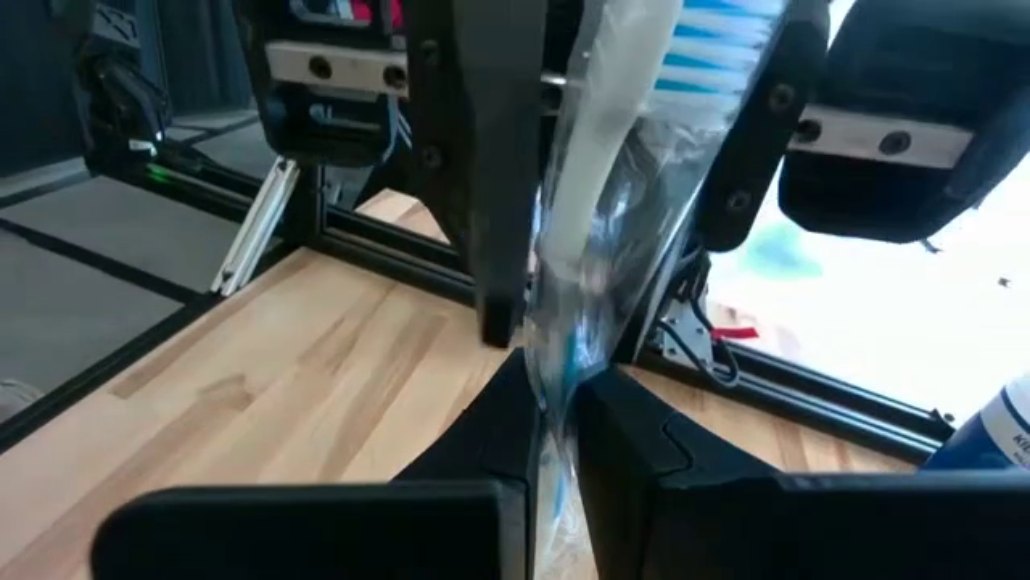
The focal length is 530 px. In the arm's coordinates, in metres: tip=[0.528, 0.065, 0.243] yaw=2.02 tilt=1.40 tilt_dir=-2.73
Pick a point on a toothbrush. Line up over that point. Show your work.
Toothbrush: at (688, 91)
Going straight down, the gripper lands at: (562, 374)
Gap right in the image ≈ 0.009 m
Gap up in the image ≈ 0.009 m
Image right, in the arm's axes = (cos(yaw), sin(yaw)) = (cos(2.02), sin(2.02)) = (-0.434, 0.901)
Image up, in the arm's axes = (-sin(yaw), cos(yaw)) = (-0.901, -0.434)
Move = gap right * image right + gap up * image up = 0.009 * (-0.434, 0.901) + 0.009 * (-0.901, -0.434) = (-0.012, 0.004) m
Goal = tip + move = (0.528, 0.065) + (-0.012, 0.004) = (0.516, 0.069) m
Distance to move = sqrt((-0.012)^2 + 0.004^2) = 0.013 m
Lined up already (within 0.02 m)? 0.013 < 0.02, so yes
